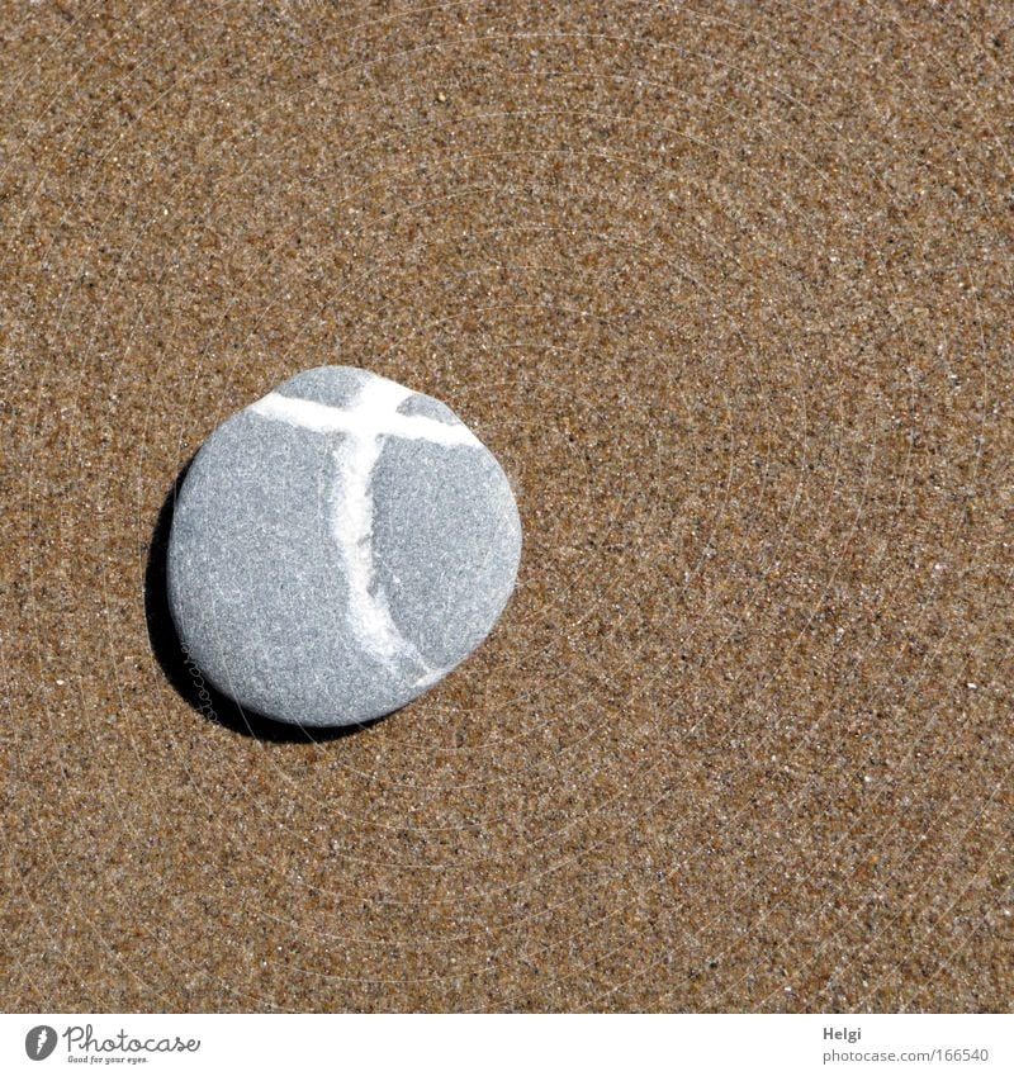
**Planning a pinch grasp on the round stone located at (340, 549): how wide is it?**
53 millimetres.

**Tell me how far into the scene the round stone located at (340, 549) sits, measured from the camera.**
204 millimetres.

